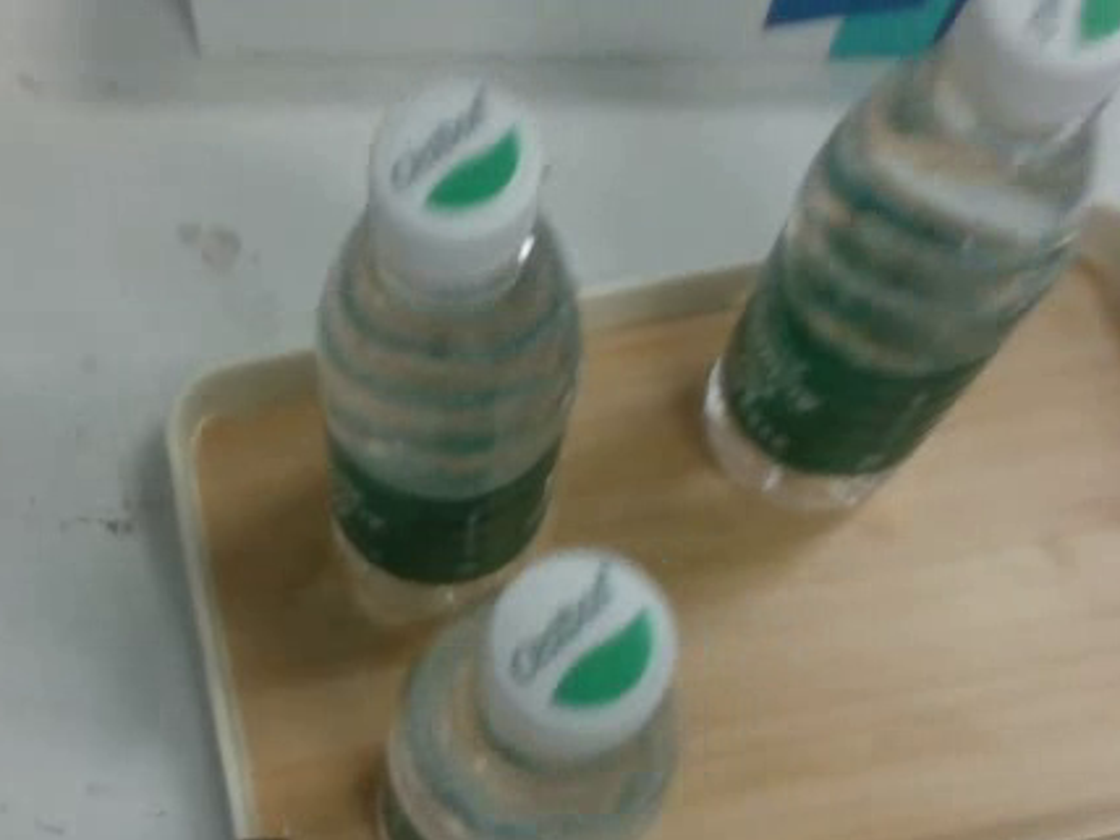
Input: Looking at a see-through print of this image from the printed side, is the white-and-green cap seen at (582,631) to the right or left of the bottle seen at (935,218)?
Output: left
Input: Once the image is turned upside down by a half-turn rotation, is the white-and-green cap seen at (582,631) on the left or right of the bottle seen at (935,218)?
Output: right
